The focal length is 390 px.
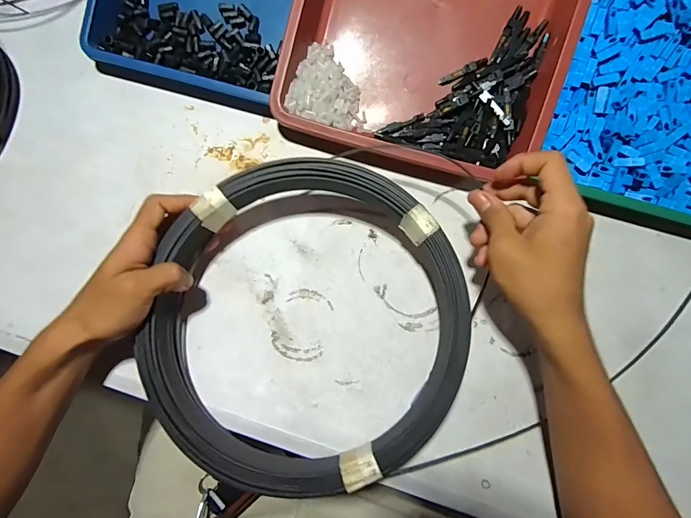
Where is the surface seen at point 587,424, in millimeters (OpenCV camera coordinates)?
(165, 114, 273)

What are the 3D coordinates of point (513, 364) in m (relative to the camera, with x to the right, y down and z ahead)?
(0.151, 0.095, 0.359)

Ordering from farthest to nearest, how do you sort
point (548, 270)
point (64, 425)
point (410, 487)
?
1. point (64, 425)
2. point (410, 487)
3. point (548, 270)

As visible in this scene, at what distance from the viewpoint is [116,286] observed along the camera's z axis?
282 millimetres

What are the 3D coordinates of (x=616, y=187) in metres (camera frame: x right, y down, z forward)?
(0.265, -0.070, 0.389)

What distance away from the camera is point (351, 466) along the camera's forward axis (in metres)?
0.287

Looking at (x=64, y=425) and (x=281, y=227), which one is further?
(x=64, y=425)

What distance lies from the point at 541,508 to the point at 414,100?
395 mm

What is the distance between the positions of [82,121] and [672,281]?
62.5 centimetres

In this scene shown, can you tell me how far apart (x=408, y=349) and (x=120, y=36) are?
1.530ft

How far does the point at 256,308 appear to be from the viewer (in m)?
0.366

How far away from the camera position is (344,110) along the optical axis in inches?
16.68

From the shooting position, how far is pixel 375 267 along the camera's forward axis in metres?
0.385

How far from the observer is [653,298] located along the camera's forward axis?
15.20 inches

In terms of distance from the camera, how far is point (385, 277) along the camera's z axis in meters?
0.383

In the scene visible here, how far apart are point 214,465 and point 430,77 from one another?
1.367 feet

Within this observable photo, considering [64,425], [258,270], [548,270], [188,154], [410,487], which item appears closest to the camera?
[548,270]

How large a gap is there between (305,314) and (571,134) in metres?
0.320

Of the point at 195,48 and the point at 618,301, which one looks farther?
the point at 195,48

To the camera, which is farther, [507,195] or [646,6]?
[646,6]

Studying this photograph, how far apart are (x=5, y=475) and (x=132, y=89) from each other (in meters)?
0.384

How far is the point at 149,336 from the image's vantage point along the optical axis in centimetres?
30.3

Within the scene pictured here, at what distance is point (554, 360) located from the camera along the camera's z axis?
0.913 feet
